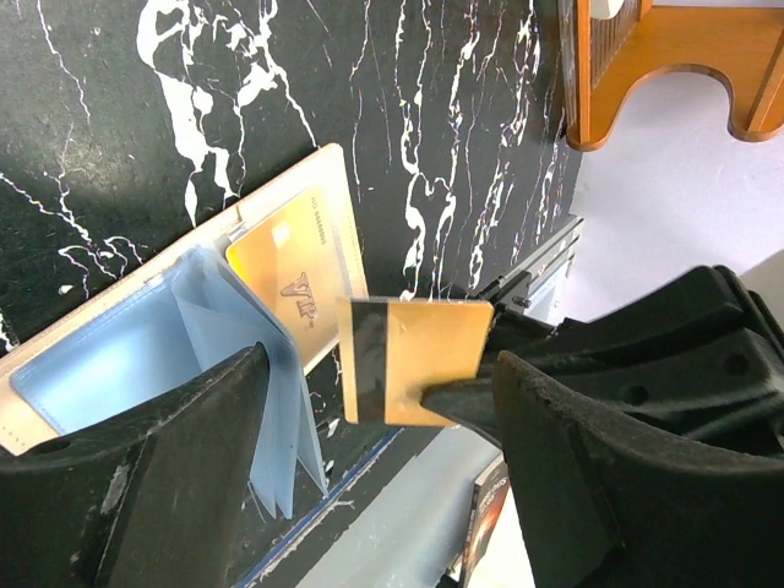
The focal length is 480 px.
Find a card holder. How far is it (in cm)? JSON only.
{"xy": [194, 315], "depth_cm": 16.6}
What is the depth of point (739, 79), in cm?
44.1
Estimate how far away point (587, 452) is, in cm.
7.8
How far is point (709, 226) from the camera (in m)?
0.574
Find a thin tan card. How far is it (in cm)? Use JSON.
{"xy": [401, 348], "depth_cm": 17.9}
